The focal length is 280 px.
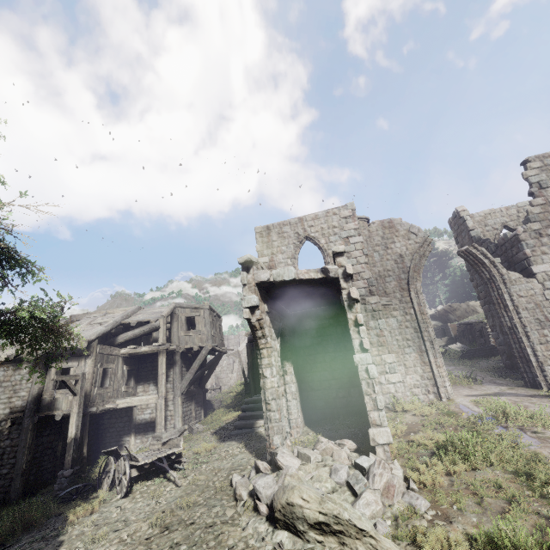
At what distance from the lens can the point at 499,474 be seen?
20.2 feet

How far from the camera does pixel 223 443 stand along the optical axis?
12609 millimetres

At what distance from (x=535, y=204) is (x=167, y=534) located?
19.4m

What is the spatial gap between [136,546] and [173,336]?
13.0m

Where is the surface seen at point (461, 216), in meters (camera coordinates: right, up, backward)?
(12.39, 3.86, -18.31)

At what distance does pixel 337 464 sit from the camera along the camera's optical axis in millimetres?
6484

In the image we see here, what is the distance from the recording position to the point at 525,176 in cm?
1412

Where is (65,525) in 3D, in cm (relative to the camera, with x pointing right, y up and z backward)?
(-569, -681, -747)

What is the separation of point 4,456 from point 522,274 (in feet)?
82.4

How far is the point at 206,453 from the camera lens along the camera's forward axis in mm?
11703

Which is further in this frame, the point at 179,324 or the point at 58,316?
the point at 179,324

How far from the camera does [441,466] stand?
655cm

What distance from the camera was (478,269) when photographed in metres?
13.6

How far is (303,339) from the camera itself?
14.1 m

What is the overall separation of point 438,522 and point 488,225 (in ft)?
66.3

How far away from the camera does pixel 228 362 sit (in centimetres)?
4644

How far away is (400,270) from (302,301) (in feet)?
18.8

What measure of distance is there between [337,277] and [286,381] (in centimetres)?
516

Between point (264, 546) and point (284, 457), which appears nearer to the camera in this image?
point (264, 546)

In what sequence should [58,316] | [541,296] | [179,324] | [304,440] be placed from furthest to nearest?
[179,324] > [541,296] > [304,440] > [58,316]

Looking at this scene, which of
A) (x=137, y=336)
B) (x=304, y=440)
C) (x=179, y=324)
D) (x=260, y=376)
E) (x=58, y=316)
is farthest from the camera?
(x=179, y=324)

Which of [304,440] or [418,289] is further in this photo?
[418,289]

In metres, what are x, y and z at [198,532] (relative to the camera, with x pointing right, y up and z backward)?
(-1.67, -5.60, -5.98)
